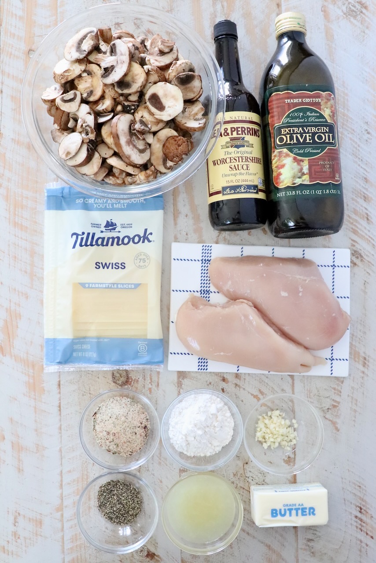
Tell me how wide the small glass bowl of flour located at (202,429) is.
About 3.6 inches
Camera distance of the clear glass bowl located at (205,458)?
About 27.9 inches
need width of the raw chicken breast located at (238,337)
About 2.9 inches
